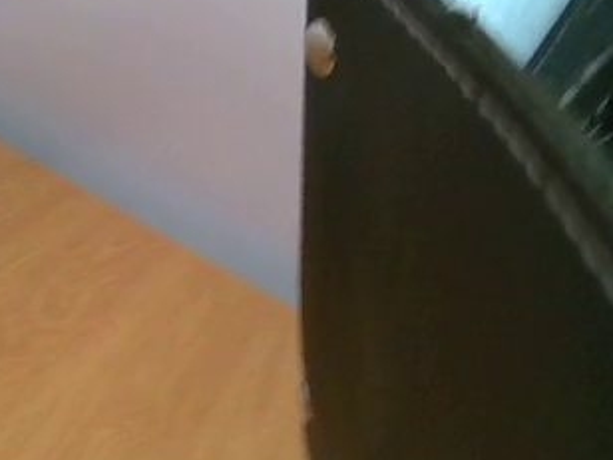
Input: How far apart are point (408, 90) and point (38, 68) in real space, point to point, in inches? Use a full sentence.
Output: The distance from point (408, 90) to point (38, 68) is 32.6 inches.
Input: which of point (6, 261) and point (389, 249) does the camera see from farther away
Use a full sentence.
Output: In terms of distance to the camera, between point (6, 261) and point (389, 249) the larger belongs to point (6, 261).
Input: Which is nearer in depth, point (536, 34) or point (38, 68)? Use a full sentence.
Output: Of point (536, 34) and point (38, 68), the lower depth value goes to point (536, 34).
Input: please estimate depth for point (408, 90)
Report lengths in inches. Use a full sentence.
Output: Point (408, 90) sits 3.0 inches from the camera.
